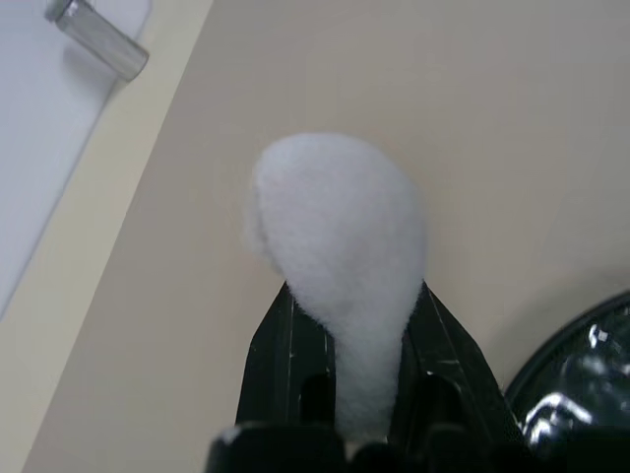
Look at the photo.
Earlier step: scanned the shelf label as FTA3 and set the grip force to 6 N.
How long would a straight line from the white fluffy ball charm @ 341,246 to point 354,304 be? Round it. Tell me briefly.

Approximately 1cm.

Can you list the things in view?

There is a white fluffy wad, a black gripper, a pale surface, a small silver cylinder by a white area, and part of a shiny dark rounded object.

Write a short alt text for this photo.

A black gripper holds a white fluffy wad above a pale, plain surface.

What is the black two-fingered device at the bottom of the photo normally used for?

It is normally used to grip and hold objects so they can be picked up and moved.

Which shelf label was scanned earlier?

FTA3

